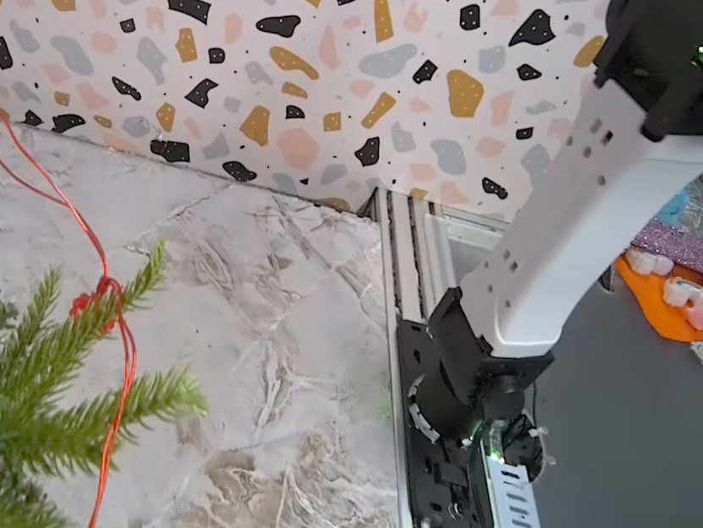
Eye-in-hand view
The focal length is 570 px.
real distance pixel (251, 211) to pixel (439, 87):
263 mm
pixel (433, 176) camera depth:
803 mm
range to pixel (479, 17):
666 mm
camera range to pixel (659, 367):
768 mm
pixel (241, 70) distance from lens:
685 mm
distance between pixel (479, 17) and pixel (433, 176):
202 mm
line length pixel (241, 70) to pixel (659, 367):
582 mm
